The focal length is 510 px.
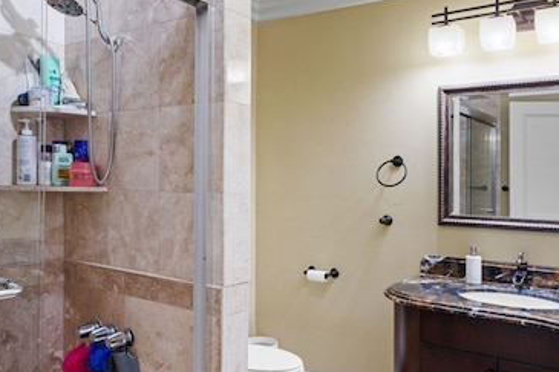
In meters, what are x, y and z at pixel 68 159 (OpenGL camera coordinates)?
(-0.83, 0.10, -1.99)

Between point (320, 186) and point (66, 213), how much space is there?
4.88 feet

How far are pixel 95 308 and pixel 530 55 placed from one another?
7.40ft

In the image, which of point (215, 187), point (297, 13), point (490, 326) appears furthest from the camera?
point (297, 13)

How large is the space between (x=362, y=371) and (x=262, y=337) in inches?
24.7

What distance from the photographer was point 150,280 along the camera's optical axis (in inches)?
70.4

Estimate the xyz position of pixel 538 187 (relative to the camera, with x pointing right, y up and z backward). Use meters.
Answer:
(1.23, -0.01, -2.39)

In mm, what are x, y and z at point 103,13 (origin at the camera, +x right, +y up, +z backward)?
(-677, 664, -1974)

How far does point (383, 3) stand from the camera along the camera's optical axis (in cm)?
284

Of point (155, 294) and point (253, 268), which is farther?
point (253, 268)

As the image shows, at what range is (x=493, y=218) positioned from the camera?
2497mm

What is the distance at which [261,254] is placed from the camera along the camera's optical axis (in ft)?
10.9

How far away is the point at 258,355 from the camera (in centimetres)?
246

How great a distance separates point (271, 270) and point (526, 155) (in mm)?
1650

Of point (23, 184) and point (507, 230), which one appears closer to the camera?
point (23, 184)

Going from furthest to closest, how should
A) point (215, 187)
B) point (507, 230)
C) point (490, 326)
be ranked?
point (507, 230)
point (490, 326)
point (215, 187)

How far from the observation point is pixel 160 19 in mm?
1801

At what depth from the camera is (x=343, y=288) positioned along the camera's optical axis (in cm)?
297

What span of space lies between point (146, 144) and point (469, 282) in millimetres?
1635

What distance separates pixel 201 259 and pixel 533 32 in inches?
75.3

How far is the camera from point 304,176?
10.3 ft

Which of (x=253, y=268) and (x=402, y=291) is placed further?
(x=253, y=268)

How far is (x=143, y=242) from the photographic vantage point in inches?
71.9
